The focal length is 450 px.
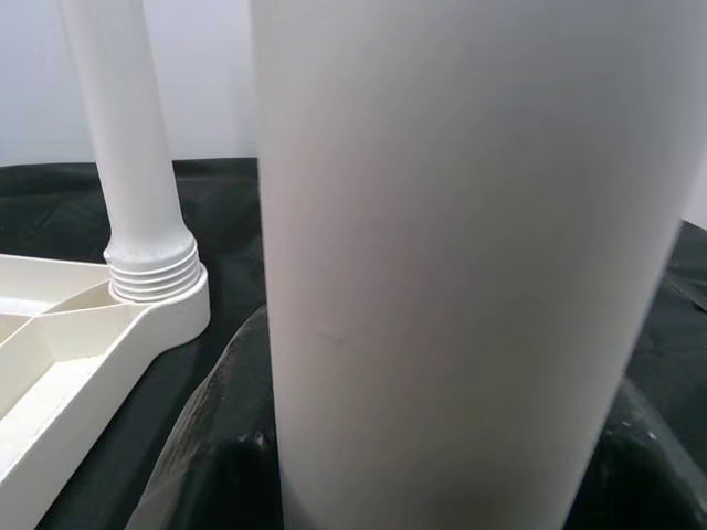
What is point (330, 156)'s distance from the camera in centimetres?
4.7

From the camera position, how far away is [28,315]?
319 millimetres

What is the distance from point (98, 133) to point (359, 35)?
0.230 m

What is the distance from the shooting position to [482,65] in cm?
4.0

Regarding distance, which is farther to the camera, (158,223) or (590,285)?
(158,223)

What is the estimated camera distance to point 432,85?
41 mm

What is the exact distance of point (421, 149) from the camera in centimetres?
4.4

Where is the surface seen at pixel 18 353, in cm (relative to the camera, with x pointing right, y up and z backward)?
(-20.9, -6.0, -27.2)

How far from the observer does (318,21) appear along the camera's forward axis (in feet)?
0.141

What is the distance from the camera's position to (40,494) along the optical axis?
0.202 metres

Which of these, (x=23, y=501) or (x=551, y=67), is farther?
(x=23, y=501)

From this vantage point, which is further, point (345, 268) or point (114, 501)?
point (114, 501)

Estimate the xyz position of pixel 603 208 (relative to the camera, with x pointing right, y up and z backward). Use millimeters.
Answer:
(26, 5, -46)

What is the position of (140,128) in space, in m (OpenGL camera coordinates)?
(-0.111, 0.067, -0.229)

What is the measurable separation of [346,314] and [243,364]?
0.070 feet

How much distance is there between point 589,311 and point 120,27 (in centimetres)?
24.1

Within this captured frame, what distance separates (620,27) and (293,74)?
0.031 metres

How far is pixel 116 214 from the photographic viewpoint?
246 millimetres

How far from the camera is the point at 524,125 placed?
0.137 feet
